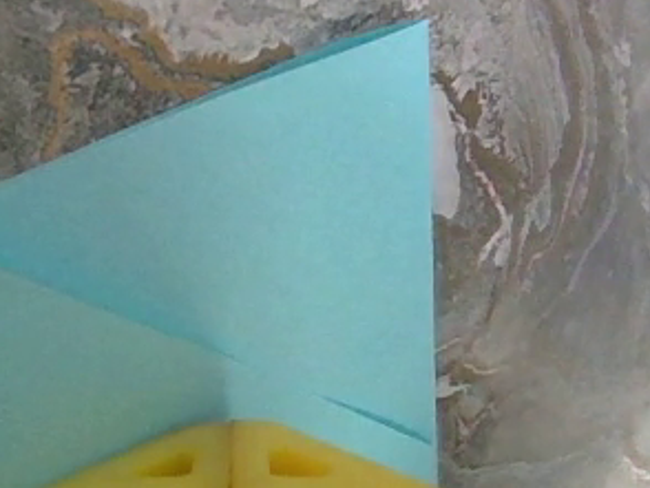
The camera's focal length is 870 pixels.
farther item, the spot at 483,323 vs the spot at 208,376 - the spot at 483,323
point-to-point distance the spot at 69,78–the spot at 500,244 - 0.080 m
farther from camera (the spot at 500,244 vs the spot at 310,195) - the spot at 500,244
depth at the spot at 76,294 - 0.076 m
